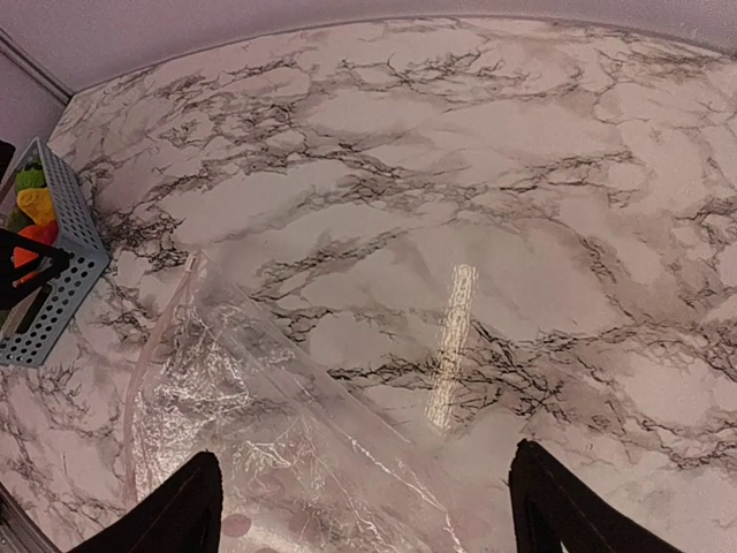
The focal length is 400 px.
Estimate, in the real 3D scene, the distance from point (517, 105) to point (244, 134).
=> 27.7 cm
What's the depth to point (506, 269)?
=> 27.3 cm
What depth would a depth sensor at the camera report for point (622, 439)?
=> 21.0 cm
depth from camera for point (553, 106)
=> 30.4 cm
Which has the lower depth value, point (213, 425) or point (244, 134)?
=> point (213, 425)
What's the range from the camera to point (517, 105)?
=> 31.4 cm
